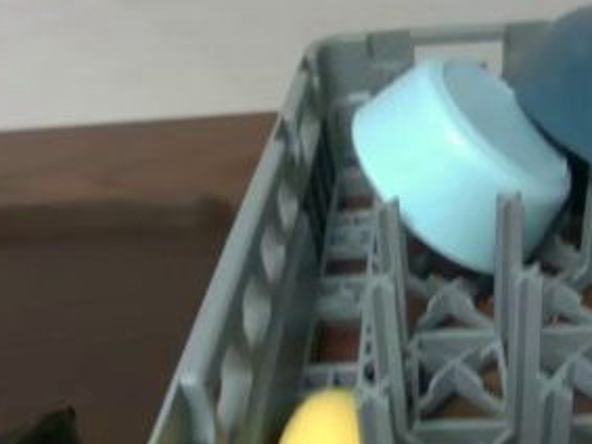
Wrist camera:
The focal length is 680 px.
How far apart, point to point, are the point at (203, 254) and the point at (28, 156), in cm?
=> 25.2
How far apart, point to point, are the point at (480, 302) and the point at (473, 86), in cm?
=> 11.3
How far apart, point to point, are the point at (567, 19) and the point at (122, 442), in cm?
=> 31.2
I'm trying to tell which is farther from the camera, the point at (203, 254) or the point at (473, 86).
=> point at (203, 254)
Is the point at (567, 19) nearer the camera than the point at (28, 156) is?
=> Yep.
